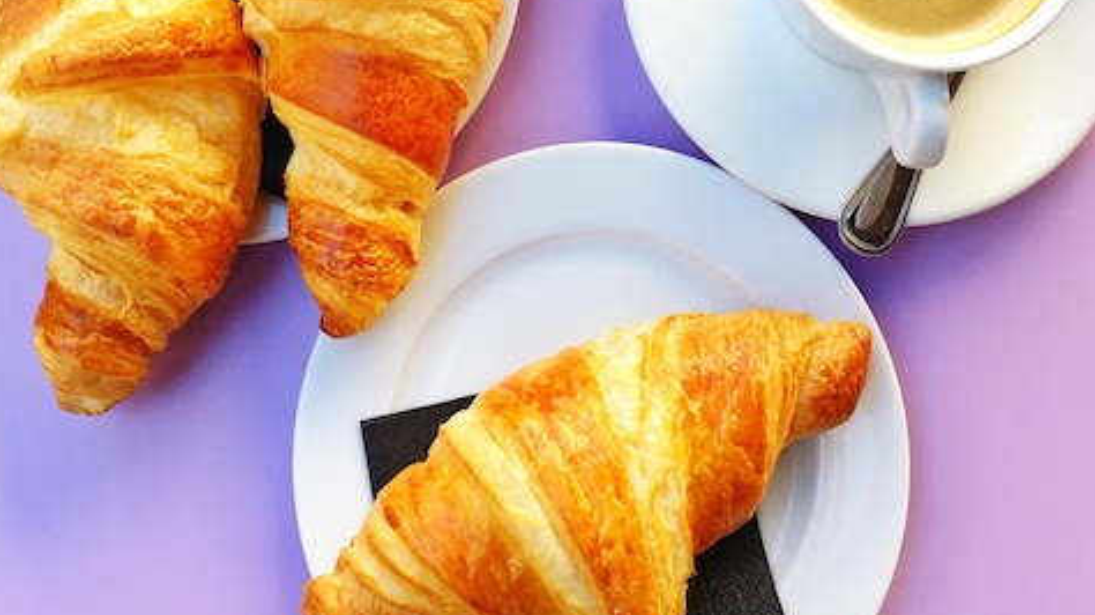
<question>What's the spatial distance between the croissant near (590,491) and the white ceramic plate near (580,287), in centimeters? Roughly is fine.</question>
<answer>8 cm</answer>
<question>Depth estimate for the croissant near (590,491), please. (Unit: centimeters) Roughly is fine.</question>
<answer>58 cm</answer>
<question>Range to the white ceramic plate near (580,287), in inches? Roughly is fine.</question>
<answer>25 in</answer>
